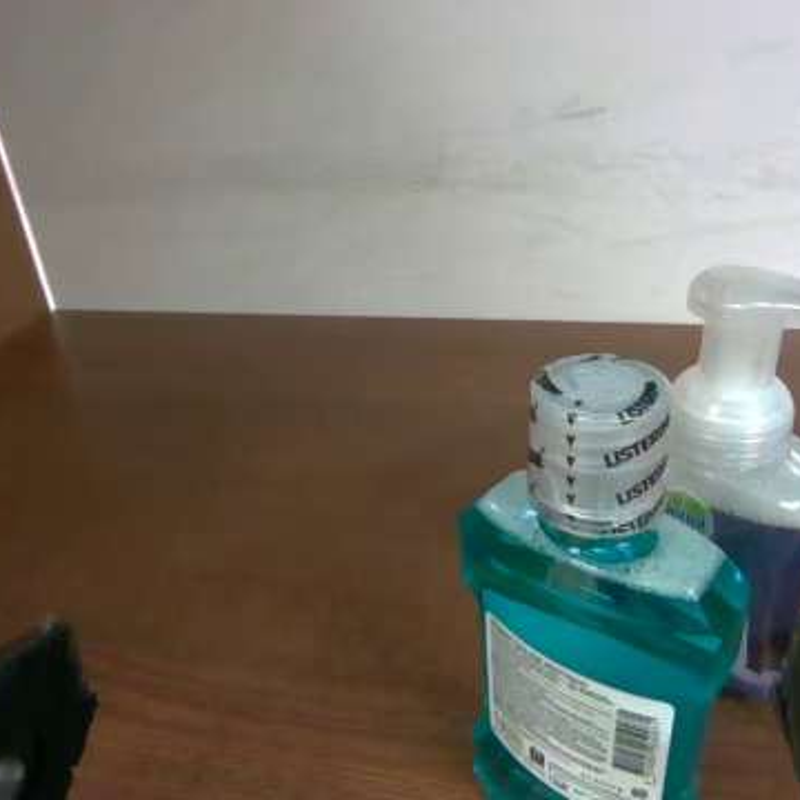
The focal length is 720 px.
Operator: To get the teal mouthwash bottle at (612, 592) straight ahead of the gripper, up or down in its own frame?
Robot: In the gripper frame, the vertical direction toward the teal mouthwash bottle at (612, 592) is down.
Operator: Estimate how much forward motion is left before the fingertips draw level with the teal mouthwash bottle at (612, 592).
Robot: 6.0 cm from the fingertips.
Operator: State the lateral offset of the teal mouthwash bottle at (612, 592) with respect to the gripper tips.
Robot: 4.1 cm to the right to line up with the teal mouthwash bottle at (612, 592).
